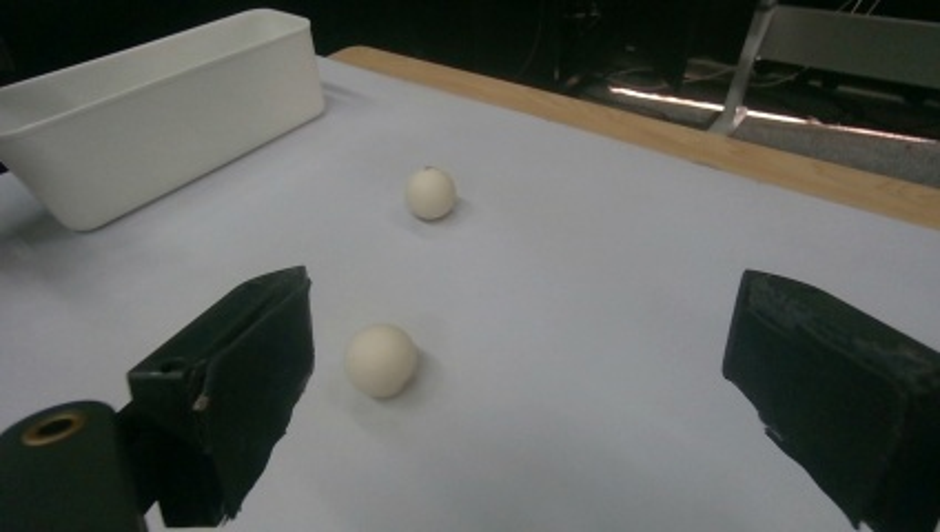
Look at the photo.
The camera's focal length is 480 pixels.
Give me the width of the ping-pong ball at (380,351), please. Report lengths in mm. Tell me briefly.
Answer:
Looks like 36mm.
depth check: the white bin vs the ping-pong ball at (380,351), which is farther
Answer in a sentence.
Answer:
The white bin is further away.
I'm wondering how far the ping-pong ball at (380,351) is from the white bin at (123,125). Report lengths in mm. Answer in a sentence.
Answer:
It's about 300mm.
